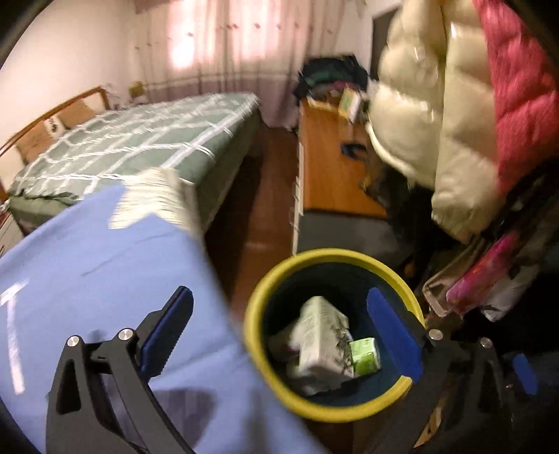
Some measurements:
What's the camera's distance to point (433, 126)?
20.6 centimetres
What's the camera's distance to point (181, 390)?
13.0 centimetres
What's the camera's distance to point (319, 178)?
69.3 centimetres
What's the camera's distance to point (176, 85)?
226.4 centimetres
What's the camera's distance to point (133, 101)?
231.0 centimetres
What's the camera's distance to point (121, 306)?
17.4 centimetres
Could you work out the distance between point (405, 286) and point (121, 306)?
36.6 centimetres
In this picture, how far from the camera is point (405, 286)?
26.7 centimetres
